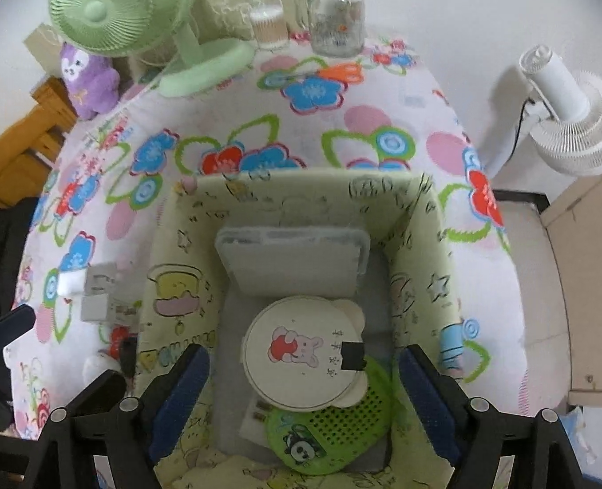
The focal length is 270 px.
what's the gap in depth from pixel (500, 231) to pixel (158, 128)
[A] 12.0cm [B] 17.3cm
[A]

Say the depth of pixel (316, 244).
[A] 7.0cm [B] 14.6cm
[B]

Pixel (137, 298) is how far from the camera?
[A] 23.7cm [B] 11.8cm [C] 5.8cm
[A]

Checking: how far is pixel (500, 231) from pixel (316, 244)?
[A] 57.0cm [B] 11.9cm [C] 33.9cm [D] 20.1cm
[D]

